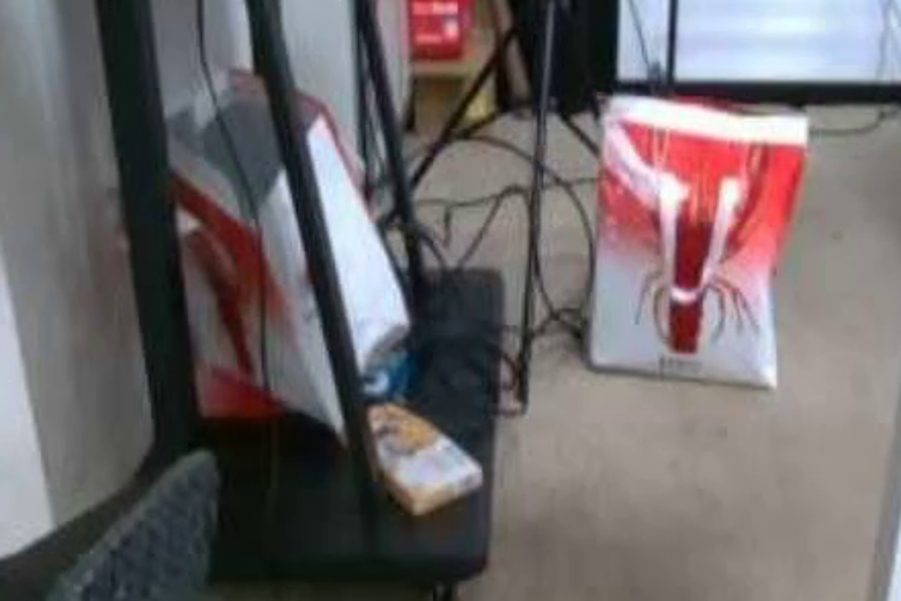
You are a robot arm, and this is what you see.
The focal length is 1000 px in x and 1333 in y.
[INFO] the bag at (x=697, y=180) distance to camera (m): 1.42
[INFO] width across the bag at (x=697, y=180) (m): 0.27
